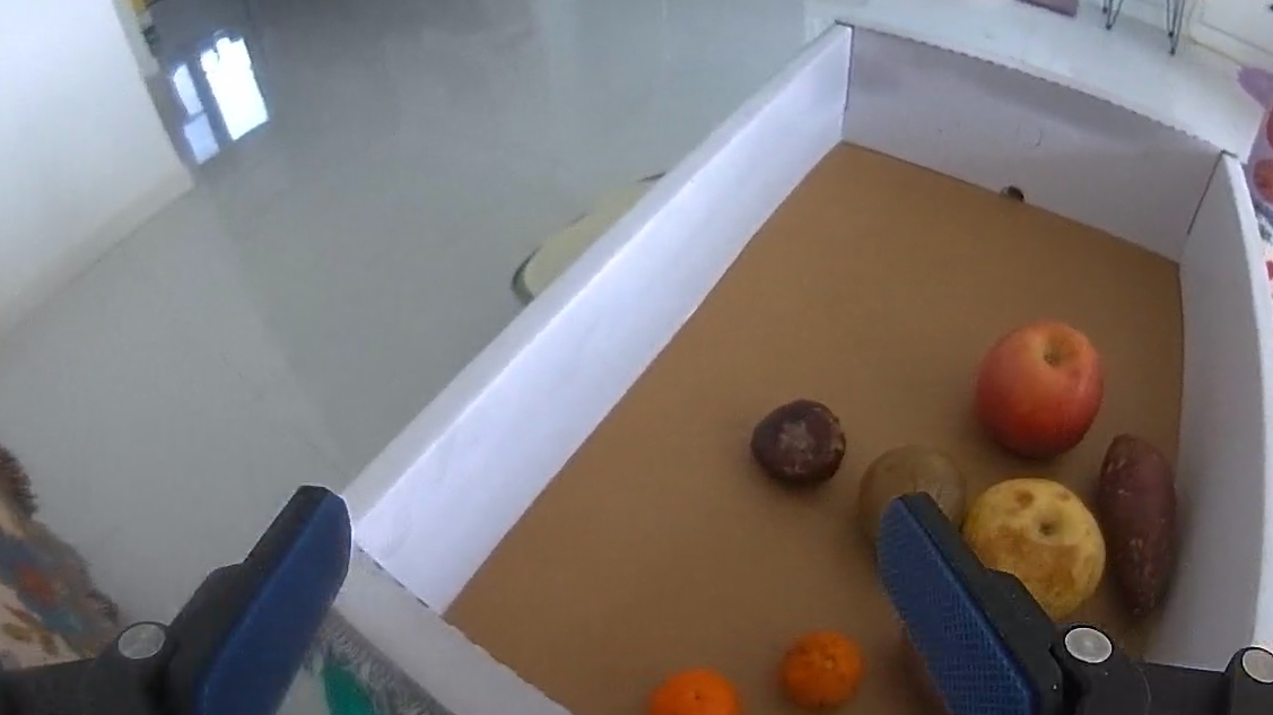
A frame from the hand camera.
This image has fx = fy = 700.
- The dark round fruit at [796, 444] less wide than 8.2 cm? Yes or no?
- Yes
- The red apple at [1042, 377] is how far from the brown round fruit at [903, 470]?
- About 8.4 cm
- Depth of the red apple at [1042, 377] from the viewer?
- About 27.3 cm
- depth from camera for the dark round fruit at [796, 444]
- About 29.6 cm
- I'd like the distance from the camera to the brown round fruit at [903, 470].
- About 26.4 cm
